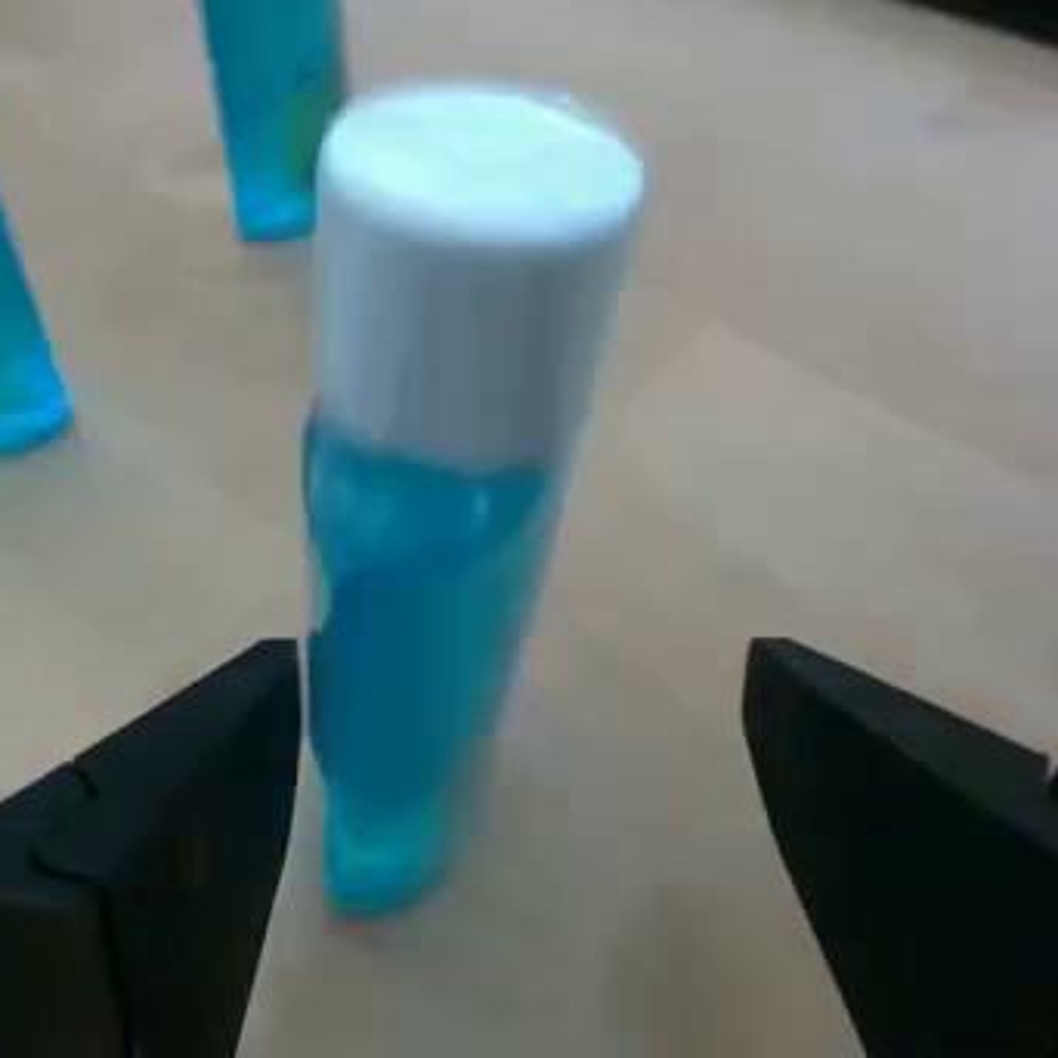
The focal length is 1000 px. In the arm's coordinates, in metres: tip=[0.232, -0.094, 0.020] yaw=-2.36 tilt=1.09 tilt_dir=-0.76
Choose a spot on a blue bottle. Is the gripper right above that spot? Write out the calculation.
Blue bottle: at (440, 502)
Spot straight below the gripper: (522, 675)
Error right in the picture ≈ -0.007 m
Error up in the picture ≈ -0.006 m, ignoring height (the point only appears above the landing spot because of the viewpoint)
Picture right, in the arm's axes = (cos(yaw), sin(yaw)) = (cos(-2.36), sin(-2.36)) = (-0.710, -0.704)
Picture up, in the arm's axes = (-sin(yaw), cos(yaw)) = (0.704, -0.710)
Move = error right × picture right + error up × picture up = -0.007 × (-0.710, -0.704) + (-0.006) × (0.704, -0.710) = (0.001, 0.009) m
New position = tip + move = (0.232, -0.094) + (0.001, 0.009) = (0.233, -0.085) m
Length of the move = √(0.001² + 0.009²) = 0.009 m
Lined up (within 0.02 m)? 0.009 < 0.02, so yes
